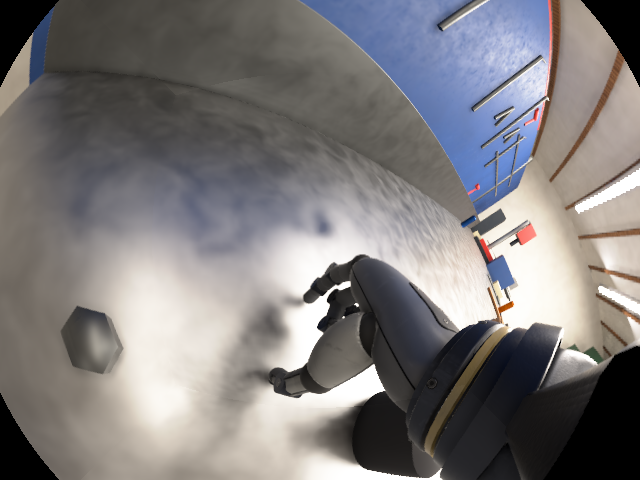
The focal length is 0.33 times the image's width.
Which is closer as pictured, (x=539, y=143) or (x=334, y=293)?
(x=334, y=293)

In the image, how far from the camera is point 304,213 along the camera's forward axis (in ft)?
0.93

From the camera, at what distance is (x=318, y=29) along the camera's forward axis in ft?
0.78

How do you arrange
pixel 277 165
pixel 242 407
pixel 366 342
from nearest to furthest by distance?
pixel 366 342 → pixel 242 407 → pixel 277 165

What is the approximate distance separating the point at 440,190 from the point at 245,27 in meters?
1.18

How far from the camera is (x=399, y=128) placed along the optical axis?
53.8cm

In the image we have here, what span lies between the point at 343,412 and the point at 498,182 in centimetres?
355.3

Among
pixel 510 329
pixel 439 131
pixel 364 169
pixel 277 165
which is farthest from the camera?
pixel 439 131

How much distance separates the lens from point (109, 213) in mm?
116

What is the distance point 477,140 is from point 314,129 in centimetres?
151.7

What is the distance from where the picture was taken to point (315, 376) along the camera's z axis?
0.10 m

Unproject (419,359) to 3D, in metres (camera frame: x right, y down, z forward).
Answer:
(0.035, 0.042, 0.062)

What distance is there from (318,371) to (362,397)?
0.486 feet

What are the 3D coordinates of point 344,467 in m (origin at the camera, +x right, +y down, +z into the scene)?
(0.024, 0.225, 0.124)

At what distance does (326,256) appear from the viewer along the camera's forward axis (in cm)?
26.8

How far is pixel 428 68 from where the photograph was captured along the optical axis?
0.61 m

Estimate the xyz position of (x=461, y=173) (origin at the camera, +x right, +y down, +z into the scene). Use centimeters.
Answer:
(134.7, -63.3, 165.7)

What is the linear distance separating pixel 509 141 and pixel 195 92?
7.869 feet

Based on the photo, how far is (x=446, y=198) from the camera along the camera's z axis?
4.017ft

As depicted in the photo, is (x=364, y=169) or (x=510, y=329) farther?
(x=364, y=169)

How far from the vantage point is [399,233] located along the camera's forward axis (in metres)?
0.47

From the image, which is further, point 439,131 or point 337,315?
point 439,131

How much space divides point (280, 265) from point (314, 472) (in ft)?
0.70
